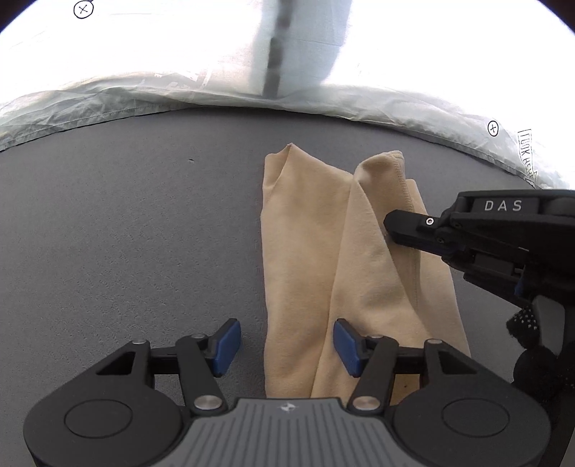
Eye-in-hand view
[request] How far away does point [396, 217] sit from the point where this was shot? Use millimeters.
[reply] approximately 157 millimetres
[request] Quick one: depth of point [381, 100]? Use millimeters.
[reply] approximately 273 millimetres
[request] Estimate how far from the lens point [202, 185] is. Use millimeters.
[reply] approximately 185 millimetres
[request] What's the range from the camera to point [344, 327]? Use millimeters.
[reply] approximately 119 millimetres
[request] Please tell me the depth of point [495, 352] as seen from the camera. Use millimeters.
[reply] approximately 168 millimetres
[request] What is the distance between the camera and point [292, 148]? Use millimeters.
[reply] approximately 190 millimetres
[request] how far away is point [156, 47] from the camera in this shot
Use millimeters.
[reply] approximately 207 millimetres
